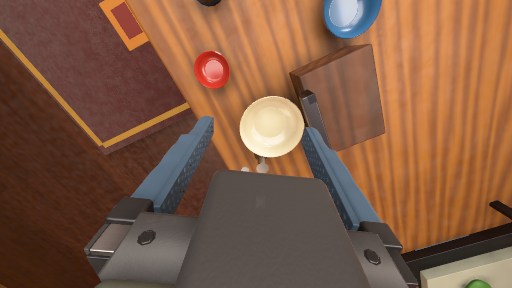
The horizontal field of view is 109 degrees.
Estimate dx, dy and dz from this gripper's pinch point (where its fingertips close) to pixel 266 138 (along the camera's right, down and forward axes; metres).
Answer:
(0.031, -0.005, 0.417)

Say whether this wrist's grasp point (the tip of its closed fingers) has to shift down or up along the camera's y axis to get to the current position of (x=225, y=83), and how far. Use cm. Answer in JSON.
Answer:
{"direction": "up", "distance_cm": 14.5}

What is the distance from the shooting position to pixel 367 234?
6.3 cm

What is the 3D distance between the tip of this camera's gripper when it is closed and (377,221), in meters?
0.111

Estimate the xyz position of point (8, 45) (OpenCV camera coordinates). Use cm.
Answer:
(-148.5, -59.1, 111.4)

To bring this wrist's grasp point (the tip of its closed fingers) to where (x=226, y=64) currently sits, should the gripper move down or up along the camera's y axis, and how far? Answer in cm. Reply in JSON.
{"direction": "up", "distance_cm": 19.3}

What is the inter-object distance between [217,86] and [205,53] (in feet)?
0.268

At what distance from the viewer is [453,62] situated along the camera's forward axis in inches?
20.28

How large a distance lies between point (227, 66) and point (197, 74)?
0.080m

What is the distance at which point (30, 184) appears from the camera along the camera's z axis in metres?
1.570

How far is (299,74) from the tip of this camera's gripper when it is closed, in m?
0.310

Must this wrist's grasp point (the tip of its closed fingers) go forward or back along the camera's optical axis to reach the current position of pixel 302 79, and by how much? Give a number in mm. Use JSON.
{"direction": "forward", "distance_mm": 239}

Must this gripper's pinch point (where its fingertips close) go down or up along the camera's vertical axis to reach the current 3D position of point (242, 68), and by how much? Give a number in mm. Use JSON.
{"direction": "up", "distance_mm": 193}

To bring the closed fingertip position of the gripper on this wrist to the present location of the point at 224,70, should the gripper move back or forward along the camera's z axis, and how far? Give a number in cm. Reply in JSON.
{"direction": "forward", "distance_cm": 32.9}

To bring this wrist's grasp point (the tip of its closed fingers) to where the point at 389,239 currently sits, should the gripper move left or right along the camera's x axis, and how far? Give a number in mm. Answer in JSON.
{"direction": "right", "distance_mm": 49}

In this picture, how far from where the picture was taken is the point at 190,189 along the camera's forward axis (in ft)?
5.391

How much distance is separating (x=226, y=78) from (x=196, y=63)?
0.081 meters

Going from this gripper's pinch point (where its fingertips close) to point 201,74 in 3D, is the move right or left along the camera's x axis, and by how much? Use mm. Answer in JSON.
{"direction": "left", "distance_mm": 147}

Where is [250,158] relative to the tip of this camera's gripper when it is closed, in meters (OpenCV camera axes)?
(-0.021, 0.061, 0.456)

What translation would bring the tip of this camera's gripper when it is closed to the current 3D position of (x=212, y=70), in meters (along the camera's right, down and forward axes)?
(-0.119, -0.185, 0.330)
